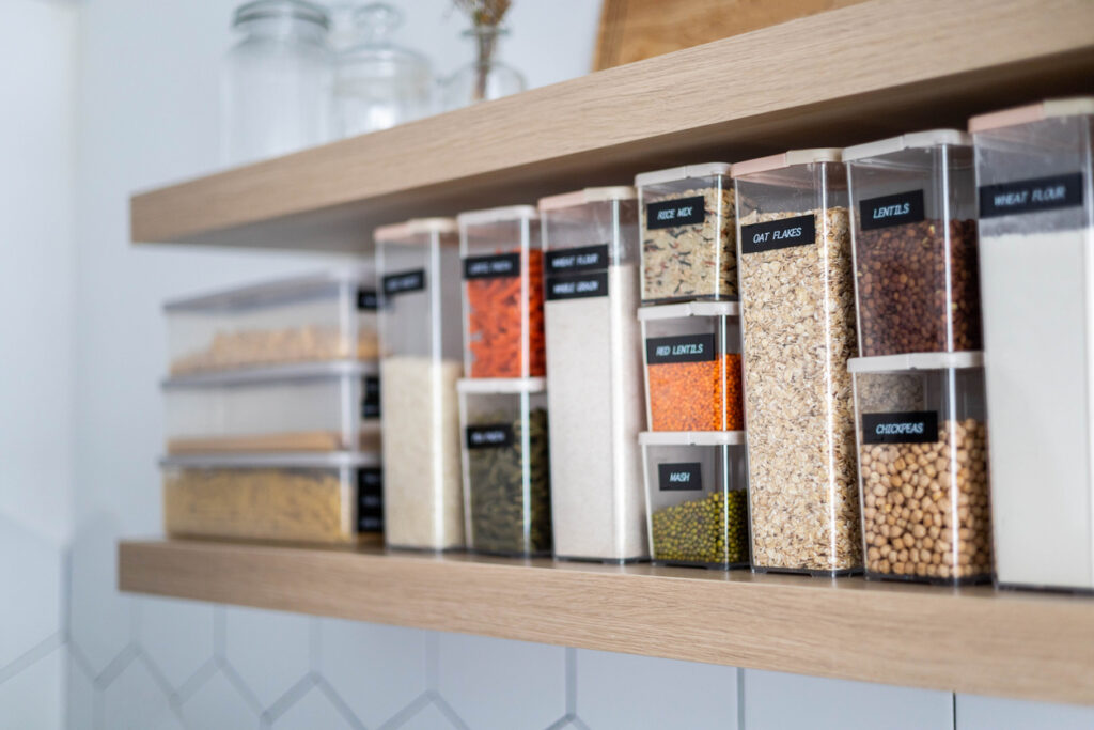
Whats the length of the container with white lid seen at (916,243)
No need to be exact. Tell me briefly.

Somewhere around 0.14m.

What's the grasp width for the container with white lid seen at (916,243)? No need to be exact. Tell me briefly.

Looks like 0.08m.

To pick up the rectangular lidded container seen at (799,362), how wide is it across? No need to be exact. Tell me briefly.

Somewhere near 0.07m.

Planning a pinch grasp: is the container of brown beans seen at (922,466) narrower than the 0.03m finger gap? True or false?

False

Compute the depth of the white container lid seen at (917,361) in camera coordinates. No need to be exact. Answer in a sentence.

The white container lid seen at (917,361) sits about 1.03m away.

